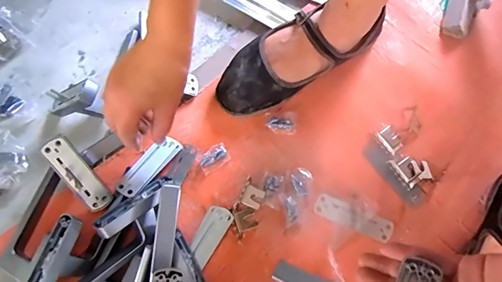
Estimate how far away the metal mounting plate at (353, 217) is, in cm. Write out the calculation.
Edges: (316, 201), (392, 233)
Physical size ≈ 10.1 cm
Size in pixels = √((392 - 316)² + (233 - 201)²) = 82 px
Focal length ≈ 380 px
Distance from the camera = focal length · physical size / size in pixels = 380 · 10.1 / 82 = 46.8 cm
